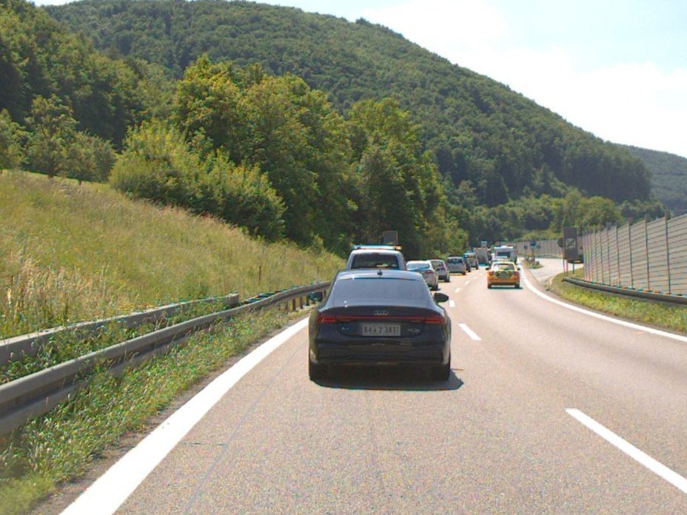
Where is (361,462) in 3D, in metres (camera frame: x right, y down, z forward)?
(0.14, 1.50, 9.19)

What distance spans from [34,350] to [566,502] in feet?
14.1

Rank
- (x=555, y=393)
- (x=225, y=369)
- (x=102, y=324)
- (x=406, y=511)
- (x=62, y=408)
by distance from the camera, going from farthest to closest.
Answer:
(x=225, y=369), (x=555, y=393), (x=102, y=324), (x=62, y=408), (x=406, y=511)

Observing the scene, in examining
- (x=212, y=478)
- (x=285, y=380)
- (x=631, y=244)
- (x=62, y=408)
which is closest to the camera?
(x=212, y=478)

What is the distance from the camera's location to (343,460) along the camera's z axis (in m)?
9.19

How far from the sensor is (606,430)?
11099mm

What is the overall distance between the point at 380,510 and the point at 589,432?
414cm

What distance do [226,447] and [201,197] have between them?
220 feet

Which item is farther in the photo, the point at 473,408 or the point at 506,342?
the point at 506,342

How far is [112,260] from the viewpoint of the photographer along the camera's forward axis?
35045mm

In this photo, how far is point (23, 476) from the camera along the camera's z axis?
814cm

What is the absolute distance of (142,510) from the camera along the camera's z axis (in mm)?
7332

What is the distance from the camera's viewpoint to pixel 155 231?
46.6m

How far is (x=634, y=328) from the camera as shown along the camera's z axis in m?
27.7

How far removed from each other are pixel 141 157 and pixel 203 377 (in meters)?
59.9

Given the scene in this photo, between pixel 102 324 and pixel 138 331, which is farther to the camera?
pixel 138 331

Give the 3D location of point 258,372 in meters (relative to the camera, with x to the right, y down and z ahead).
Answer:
(-1.17, 1.53, 16.65)

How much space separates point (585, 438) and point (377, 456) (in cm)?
213

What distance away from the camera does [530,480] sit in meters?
8.44

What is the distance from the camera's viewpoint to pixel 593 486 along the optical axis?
824 cm

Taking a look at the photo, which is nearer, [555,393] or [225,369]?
[555,393]

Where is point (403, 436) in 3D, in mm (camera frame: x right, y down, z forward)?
(528, 1512, 10551)

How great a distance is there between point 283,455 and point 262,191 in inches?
2782
